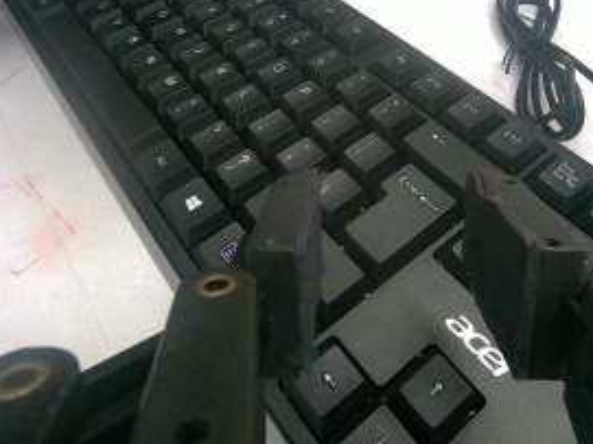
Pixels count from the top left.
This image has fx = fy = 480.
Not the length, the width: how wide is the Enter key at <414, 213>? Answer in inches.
0.8 inches

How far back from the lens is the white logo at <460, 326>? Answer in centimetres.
13.0 centimetres

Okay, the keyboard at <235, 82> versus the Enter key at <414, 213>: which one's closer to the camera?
the Enter key

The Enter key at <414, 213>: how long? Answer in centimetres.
3.5 centimetres

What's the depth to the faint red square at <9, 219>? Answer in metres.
0.177 metres

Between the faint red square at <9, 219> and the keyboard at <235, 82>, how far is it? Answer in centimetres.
9.9 centimetres

